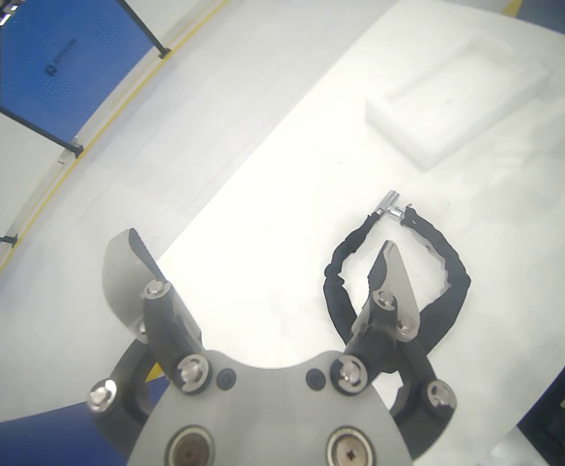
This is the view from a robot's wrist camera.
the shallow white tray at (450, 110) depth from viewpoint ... 34.4 cm
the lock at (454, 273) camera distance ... 26.8 cm
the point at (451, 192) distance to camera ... 31.3 cm
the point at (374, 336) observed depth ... 7.5 cm
